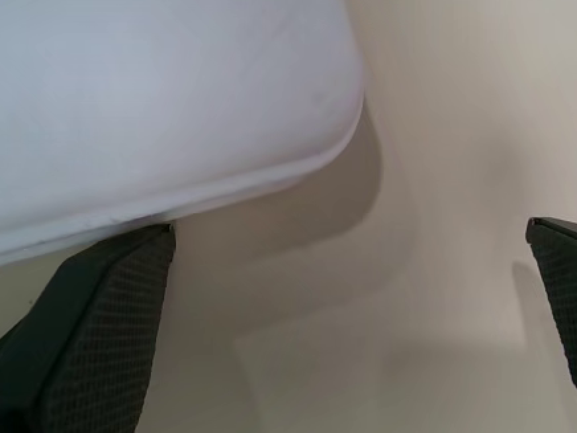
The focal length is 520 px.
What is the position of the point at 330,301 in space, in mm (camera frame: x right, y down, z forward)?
(8, 17, 105)

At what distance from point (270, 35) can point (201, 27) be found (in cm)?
1.0

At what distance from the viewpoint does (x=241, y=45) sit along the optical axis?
7.8cm

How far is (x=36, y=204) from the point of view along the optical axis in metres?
0.074

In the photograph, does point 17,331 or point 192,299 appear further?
point 192,299

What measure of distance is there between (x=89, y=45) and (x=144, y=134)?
0.015 metres

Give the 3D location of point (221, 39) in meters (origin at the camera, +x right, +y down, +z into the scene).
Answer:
(-0.010, -0.027, 0.078)

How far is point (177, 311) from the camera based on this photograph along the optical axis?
0.327 feet

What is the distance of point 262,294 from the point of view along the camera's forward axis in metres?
0.103

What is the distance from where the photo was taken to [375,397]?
4.08 inches

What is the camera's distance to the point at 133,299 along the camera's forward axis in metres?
0.075

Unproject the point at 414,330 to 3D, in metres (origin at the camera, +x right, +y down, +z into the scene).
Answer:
(0.026, 0.023, 0.107)

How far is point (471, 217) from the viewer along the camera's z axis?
11.1cm

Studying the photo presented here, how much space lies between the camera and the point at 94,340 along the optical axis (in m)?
0.067

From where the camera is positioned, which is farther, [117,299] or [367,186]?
[367,186]

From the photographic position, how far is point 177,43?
7.7 cm

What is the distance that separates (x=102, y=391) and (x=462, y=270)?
0.074 metres

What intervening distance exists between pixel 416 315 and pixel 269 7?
0.066 meters

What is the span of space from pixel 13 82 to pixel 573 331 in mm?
94

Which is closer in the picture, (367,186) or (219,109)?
(219,109)
